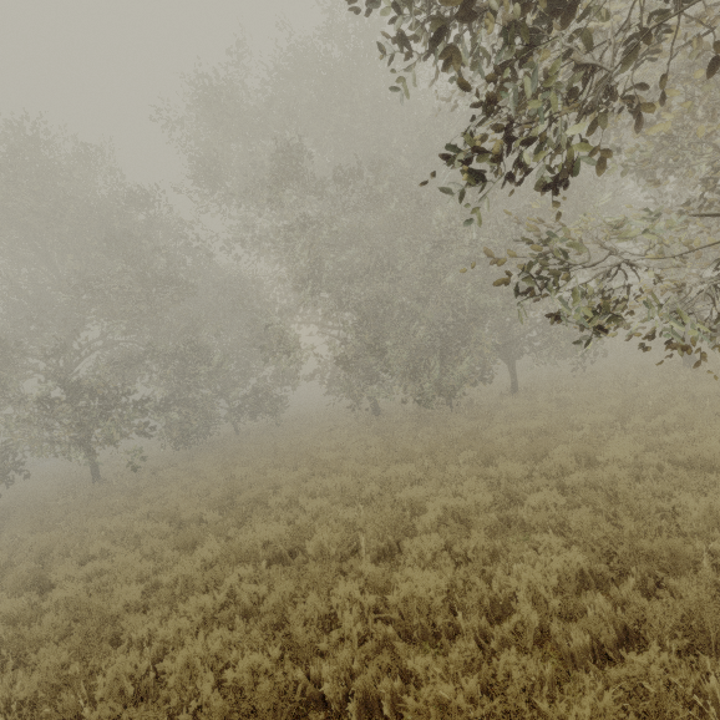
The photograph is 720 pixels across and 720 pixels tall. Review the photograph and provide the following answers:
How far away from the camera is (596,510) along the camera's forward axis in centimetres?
656

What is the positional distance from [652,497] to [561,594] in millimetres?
2895

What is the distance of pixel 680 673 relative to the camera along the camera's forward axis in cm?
332

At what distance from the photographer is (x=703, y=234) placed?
38.9ft

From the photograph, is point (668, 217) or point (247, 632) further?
point (668, 217)

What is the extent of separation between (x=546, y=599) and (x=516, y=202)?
16010mm

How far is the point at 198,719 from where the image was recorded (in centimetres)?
399

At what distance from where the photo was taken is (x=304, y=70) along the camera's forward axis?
57.6 ft

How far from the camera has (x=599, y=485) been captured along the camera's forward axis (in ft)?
24.0

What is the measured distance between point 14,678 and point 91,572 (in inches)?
125

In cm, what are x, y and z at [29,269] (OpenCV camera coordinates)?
(-1752, -478, 2054)

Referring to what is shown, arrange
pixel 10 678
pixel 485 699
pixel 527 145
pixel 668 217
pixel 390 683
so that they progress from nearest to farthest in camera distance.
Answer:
1. pixel 527 145
2. pixel 485 699
3. pixel 390 683
4. pixel 10 678
5. pixel 668 217

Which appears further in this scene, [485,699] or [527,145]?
[485,699]

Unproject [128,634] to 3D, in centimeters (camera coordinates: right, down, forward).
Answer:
(-341, 405, 582)

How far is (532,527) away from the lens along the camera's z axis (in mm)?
6672

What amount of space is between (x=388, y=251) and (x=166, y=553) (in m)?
13.0

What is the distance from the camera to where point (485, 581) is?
5718mm

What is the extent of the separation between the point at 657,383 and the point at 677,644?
12.3 m

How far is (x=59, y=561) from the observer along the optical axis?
925cm

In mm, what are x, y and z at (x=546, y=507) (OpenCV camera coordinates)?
(3221, 2559, 7041)

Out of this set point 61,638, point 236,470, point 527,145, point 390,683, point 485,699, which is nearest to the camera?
point 527,145

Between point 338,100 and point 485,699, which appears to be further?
point 338,100

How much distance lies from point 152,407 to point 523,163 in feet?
64.9
